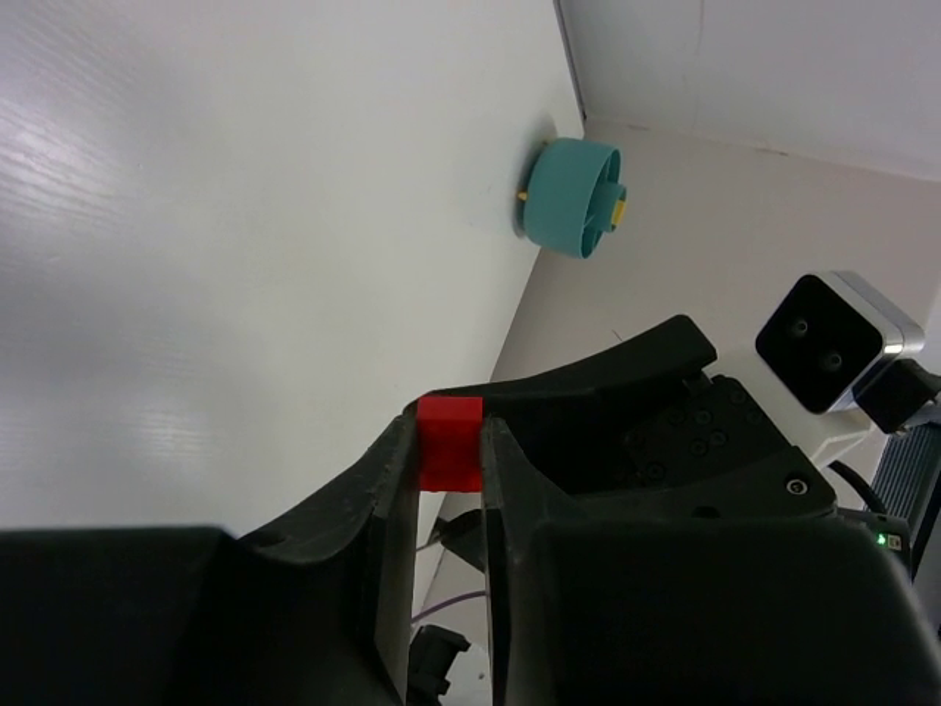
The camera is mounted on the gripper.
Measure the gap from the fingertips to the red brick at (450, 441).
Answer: 9 mm
